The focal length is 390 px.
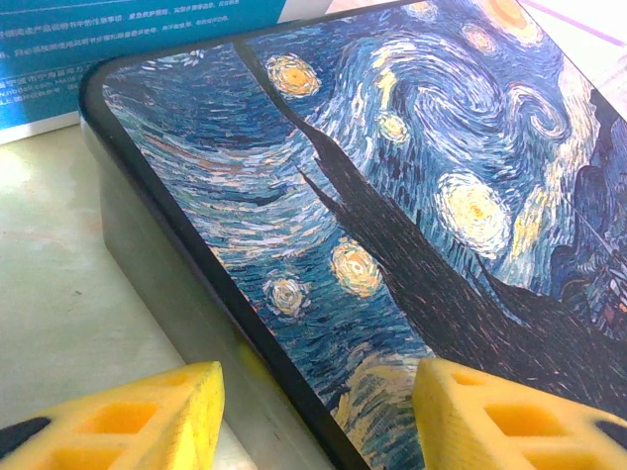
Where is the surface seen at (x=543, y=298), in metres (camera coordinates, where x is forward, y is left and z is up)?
(0.119, -0.071, -0.020)

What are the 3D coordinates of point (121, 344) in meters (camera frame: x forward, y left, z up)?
(0.145, 0.072, -0.041)

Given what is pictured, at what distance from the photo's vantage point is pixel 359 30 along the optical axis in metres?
0.143

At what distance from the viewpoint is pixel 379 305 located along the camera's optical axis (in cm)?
9.6

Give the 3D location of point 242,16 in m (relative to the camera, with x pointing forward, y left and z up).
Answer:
(0.170, 0.031, 0.097)

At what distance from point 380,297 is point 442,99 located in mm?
87

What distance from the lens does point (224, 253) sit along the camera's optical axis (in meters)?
0.089

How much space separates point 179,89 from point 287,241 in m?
0.050

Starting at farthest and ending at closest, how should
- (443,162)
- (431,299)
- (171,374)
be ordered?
1. (443,162)
2. (431,299)
3. (171,374)

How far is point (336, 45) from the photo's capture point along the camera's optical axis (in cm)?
13.4

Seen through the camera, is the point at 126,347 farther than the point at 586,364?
Yes

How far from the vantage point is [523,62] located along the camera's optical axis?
183 mm

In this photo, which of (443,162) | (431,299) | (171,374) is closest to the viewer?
(171,374)

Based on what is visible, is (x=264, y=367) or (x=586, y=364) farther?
(x=586, y=364)

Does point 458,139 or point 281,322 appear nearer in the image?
point 281,322

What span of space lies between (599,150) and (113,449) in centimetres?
20.9

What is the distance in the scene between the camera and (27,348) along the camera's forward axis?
5.23 inches

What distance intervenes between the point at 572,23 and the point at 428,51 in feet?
1.609

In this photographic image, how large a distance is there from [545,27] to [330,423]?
0.539 m

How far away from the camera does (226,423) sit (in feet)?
0.482

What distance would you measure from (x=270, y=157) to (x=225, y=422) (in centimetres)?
10.4

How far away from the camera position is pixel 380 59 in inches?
5.53

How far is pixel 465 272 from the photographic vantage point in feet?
0.366
